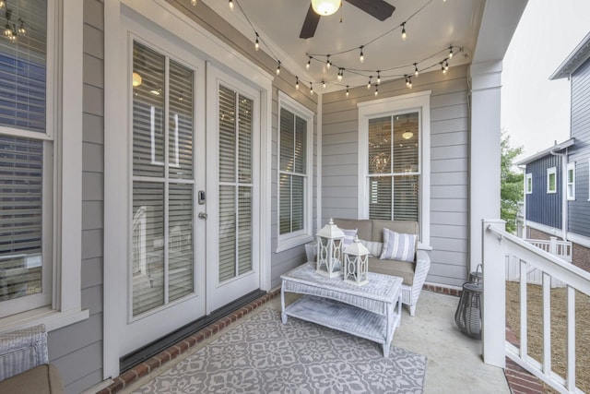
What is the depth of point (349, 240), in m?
3.300
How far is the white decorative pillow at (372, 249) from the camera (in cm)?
326.0
